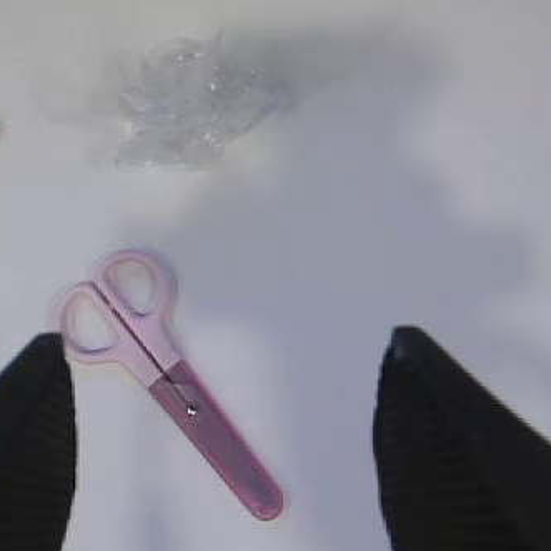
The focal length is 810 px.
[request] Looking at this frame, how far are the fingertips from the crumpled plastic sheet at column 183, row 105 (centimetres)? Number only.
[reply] 25.7
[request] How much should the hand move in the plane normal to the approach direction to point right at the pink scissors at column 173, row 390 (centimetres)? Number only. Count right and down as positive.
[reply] -1.6, +14.2
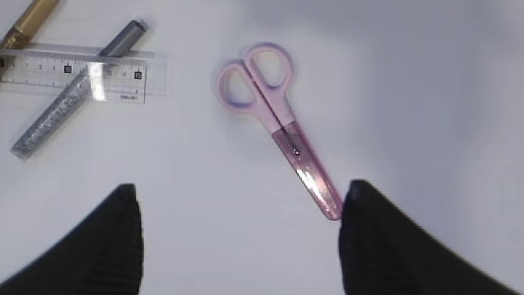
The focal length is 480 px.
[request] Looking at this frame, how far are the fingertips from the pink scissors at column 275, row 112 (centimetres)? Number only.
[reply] 19.5
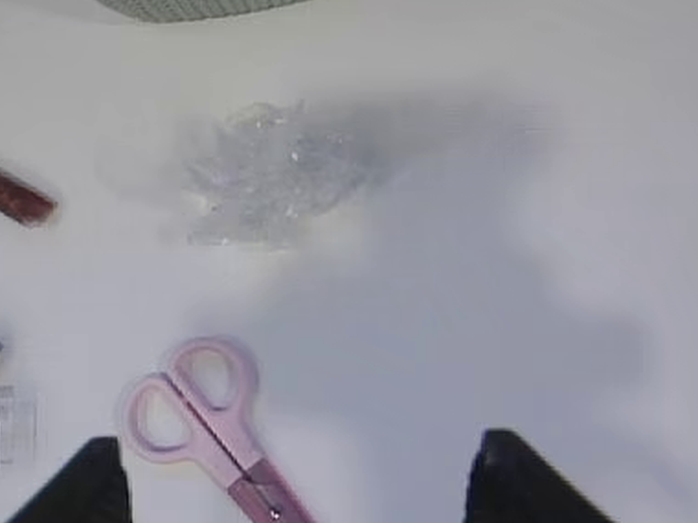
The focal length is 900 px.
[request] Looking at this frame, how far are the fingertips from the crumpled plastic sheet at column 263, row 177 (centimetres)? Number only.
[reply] 25.7
